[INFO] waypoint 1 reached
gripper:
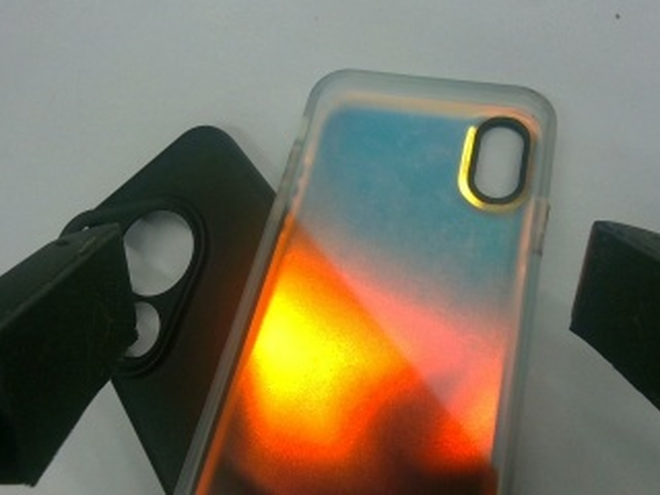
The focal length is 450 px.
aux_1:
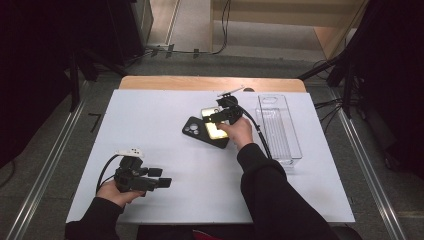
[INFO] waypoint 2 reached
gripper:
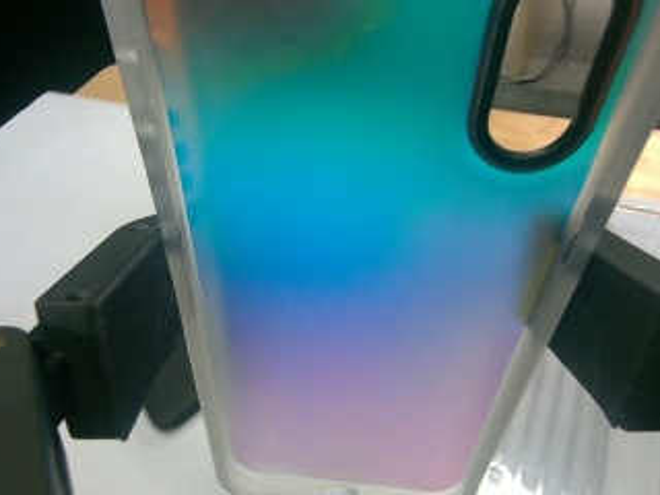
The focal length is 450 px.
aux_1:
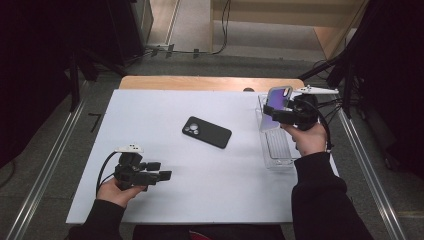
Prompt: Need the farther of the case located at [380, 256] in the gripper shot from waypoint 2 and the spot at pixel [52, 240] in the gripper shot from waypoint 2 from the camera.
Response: spot at pixel [52, 240] in the gripper shot from waypoint 2

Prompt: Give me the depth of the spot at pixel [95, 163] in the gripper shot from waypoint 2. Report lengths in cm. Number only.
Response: 45.2

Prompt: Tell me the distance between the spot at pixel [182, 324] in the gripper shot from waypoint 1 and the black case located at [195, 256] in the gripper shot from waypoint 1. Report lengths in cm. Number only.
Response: 2.2

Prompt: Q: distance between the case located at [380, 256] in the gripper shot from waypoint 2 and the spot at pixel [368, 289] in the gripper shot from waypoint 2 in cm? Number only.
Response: 0.8

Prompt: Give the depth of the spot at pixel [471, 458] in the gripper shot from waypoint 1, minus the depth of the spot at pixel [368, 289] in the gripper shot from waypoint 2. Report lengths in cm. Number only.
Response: 3.0

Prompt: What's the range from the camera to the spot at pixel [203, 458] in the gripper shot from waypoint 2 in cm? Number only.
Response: 25.3

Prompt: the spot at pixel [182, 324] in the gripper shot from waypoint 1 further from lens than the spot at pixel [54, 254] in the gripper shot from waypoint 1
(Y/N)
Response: Y

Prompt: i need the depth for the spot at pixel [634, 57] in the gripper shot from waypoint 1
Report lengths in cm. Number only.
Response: 13.7

